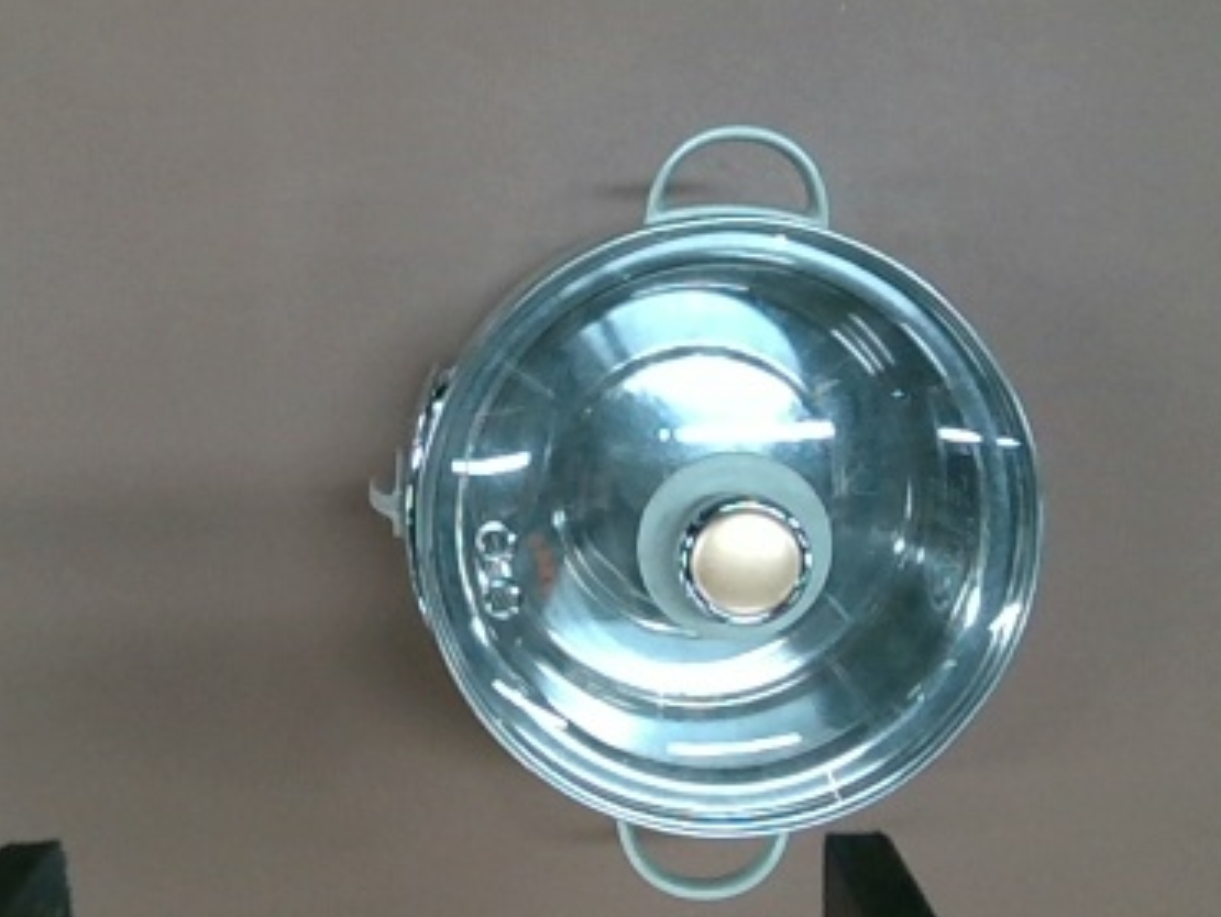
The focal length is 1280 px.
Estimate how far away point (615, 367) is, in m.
0.581
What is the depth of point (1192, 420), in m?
0.609
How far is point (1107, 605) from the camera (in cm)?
61.5
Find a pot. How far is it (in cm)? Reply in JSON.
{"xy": [711, 503], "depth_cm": 45.9}
